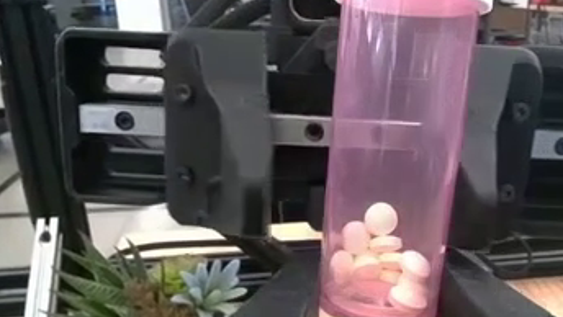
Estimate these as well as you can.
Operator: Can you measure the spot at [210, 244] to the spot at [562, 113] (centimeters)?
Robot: 51.2 centimeters.
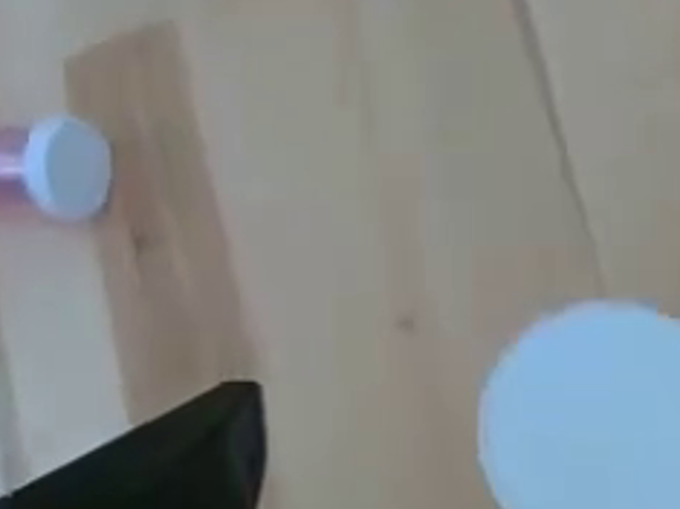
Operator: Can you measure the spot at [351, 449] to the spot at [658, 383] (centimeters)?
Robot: 10.8 centimeters.
